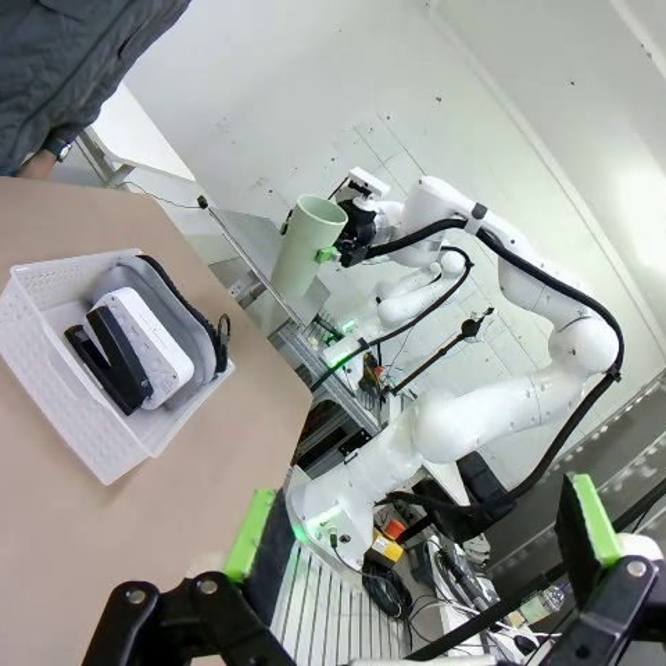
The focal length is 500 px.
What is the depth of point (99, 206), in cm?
73.6
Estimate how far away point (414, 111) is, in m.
3.473
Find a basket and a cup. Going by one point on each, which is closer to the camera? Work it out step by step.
Basket: at (39, 366), depth ≈ 36.0 cm
Cup: at (305, 246), depth ≈ 74.4 cm
Compare the depths: 36.0 < 74.4
Answer: basket
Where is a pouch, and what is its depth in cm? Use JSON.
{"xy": [199, 326], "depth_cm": 56.2}
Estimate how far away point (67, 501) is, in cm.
34.2
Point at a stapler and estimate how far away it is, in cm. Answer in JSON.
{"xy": [99, 354], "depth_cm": 47.6}
